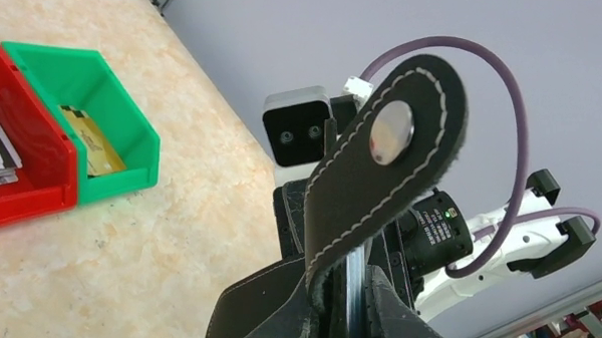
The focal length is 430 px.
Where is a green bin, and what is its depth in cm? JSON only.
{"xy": [68, 74], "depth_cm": 53.1}
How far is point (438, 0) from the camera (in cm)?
78.1
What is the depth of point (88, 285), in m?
0.468
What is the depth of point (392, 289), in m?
0.120
